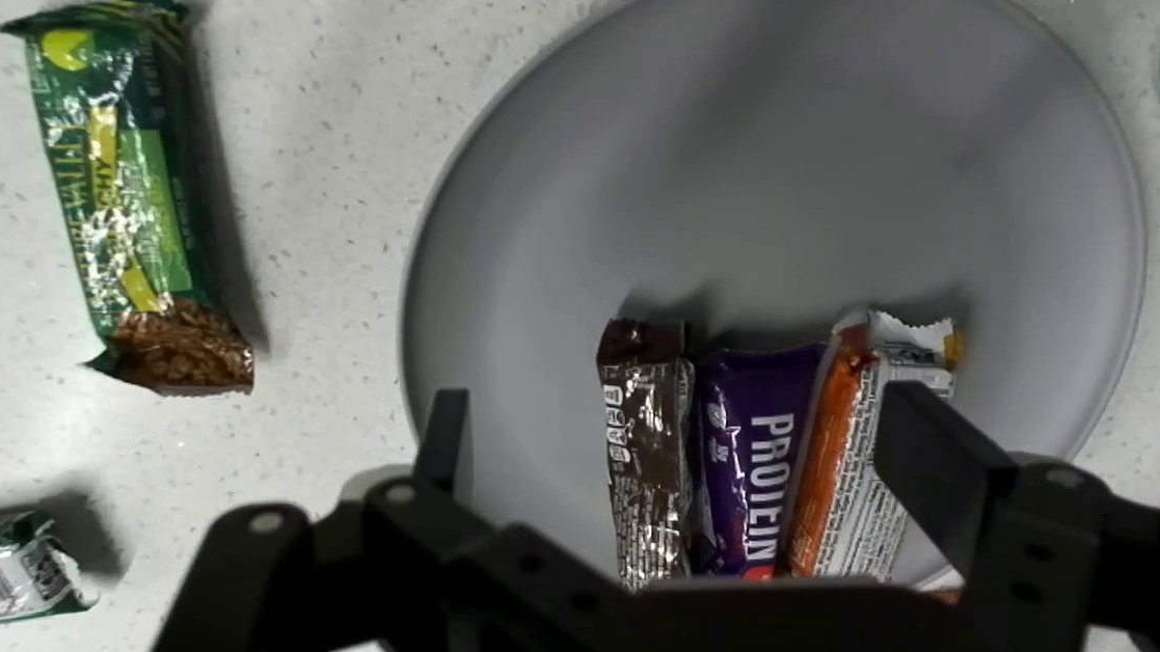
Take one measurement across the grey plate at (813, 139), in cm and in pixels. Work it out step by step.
True span ≈ 25.8 cm
Opposite edges: (403, 337), (1129, 156)
Apparent span = √((1129 - 403)² + (337 - 156)²) = 748 px
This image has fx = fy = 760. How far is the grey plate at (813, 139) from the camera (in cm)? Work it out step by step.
Distance = focal length · true span / apparent span = 760 · 25.8 / 748 = 26.2 cm
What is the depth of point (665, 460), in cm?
27.4
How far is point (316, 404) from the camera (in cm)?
29.0
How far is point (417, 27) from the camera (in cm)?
23.8
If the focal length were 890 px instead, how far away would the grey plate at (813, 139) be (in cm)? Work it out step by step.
Distance = focal length · true span / apparent span = 890 · 25.8 / 748 = 30.7 cm
